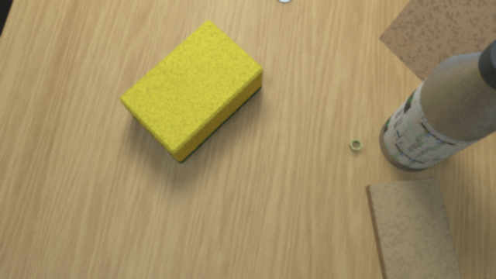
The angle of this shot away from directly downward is 16 deg.
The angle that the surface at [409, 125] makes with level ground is 90 deg.
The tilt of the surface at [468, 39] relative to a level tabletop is 61 deg.
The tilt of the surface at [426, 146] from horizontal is 90 deg.
